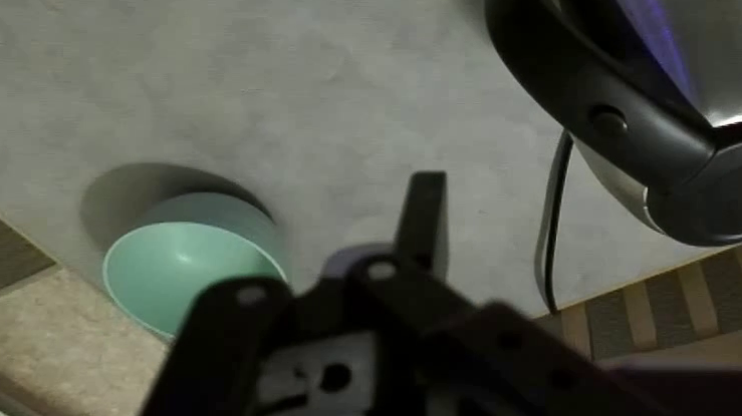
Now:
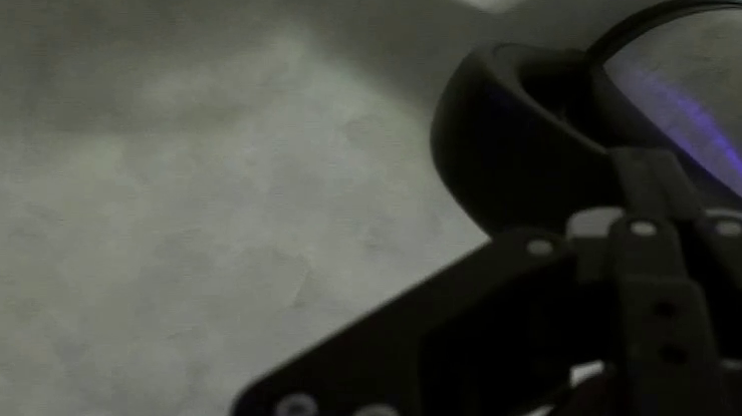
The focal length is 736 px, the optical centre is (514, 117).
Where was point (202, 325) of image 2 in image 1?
[261, 86]
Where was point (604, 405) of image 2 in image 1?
on the gripper
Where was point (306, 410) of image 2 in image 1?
on the gripper
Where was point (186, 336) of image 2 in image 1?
[248, 93]
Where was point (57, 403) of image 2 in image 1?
[145, 132]
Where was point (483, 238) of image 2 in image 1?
[480, 45]
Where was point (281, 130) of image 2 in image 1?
out of view
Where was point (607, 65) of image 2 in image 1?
out of view
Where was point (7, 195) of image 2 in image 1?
out of view
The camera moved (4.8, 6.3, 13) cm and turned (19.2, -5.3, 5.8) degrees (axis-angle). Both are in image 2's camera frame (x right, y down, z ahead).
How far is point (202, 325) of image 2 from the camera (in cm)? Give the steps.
Match in image 1: (261, 86)
Lens distortion: small
With the camera's turn undone = (261, 86) rotated by (-19.2, 5.3, -5.8) degrees = (336, 360)
Parallax in x = 336 - 202 = 134 px
Pixels from centre = 336 - 514 = -178 px
Depth = (focal length × move right - pixels from centre × move ahead) / parallax = (736 × 4.8 - (-178) × 13) / 134 = (3532.8 - (-2314)) / 134 = 5846.8 / 134 = 43.6 cm
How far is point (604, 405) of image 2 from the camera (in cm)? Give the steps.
Match in image 1: it moves with the camera, so can't triangulate
Depth by eye ≈ 8.9 cm
